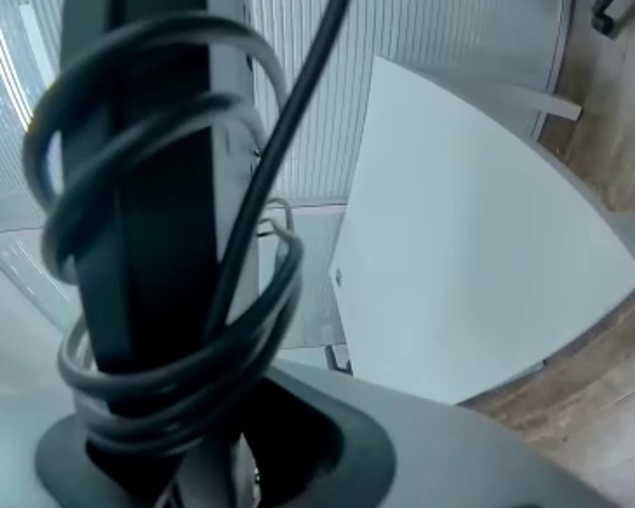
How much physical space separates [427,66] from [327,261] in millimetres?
712

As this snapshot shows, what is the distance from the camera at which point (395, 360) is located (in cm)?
58.5

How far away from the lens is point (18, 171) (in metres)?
0.429

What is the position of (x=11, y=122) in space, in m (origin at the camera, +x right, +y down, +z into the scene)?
(-0.791, -0.341, 0.329)

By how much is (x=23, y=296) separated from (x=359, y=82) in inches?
67.99

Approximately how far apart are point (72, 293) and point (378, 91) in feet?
4.688

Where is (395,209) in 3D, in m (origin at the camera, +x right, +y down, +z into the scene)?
(0.162, -0.087, 0.555)

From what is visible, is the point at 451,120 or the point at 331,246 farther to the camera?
the point at 331,246

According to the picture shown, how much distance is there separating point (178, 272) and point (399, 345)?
1.927 feet

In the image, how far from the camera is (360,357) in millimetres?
786

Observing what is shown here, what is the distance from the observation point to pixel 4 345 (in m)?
1.101

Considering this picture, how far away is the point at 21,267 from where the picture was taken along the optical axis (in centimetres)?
69.3

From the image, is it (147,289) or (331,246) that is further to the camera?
(331,246)

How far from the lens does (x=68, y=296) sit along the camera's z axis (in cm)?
89.5

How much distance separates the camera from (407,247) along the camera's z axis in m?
0.527

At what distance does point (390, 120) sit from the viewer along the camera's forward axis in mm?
510

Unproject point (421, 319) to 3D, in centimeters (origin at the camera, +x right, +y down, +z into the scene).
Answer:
(19.0, 11.7, 49.3)

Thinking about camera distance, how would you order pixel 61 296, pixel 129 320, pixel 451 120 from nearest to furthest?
pixel 129 320, pixel 451 120, pixel 61 296

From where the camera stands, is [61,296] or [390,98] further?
[61,296]

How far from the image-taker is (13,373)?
121.8 centimetres

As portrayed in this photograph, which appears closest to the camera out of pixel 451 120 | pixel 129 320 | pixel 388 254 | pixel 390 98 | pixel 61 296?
pixel 129 320

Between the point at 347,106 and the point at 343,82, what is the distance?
62mm

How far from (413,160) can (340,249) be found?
18.94 inches
